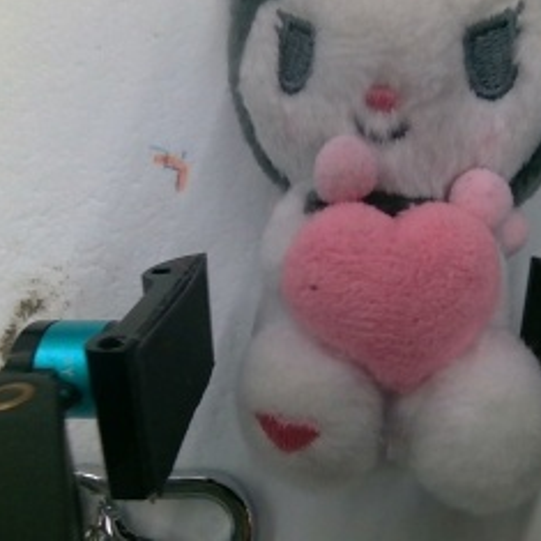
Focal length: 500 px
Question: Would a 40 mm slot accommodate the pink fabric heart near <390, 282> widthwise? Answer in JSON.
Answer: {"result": true}

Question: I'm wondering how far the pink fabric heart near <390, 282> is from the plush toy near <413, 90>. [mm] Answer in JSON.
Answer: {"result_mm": 28}

